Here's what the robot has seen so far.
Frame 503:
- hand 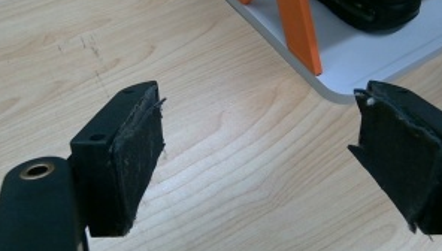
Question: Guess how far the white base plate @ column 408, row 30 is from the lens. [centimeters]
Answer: 28.8 cm

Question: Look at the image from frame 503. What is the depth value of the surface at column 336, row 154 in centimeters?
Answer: 22.9 cm

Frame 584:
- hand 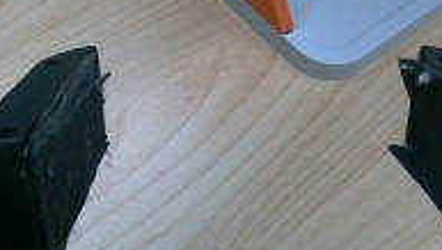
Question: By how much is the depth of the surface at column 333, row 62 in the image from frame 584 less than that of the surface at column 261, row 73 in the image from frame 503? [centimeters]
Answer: 5.2 cm

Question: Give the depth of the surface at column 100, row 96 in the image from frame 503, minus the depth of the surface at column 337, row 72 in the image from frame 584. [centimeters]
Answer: 3.8 cm

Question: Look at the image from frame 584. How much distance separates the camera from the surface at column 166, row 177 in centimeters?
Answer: 20.5 cm

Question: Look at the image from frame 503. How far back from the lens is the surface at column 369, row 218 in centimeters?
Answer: 20.3 cm

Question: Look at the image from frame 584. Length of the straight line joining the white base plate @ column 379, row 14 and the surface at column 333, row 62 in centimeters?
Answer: 4.1 cm

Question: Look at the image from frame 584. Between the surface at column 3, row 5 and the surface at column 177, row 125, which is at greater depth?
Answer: the surface at column 3, row 5

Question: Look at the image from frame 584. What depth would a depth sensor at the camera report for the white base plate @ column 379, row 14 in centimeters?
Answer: 24.0 cm

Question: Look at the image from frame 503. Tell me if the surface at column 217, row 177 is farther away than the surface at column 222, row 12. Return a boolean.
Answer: false

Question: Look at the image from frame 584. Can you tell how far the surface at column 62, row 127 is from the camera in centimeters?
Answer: 8.5 cm

